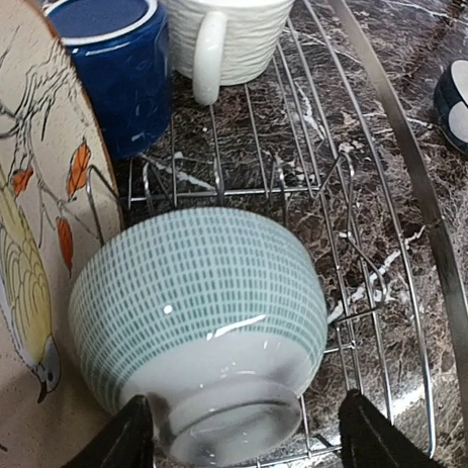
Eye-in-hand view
Should an alarm that triggers when the navy mug is left of the gripper in the camera view stay silent?
=> no
Which side edge of the image, left or right, would the navy mug reach first if pushed sideways along the shortest route out?
=> left
Should the operator aim the camera further left or right to push the dish rack near column 313, row 177 out of the frame sooner?
=> left
When the dish rack near column 313, row 177 is dragged toward the photo's centre, which side of it leads, left or right?
=> left
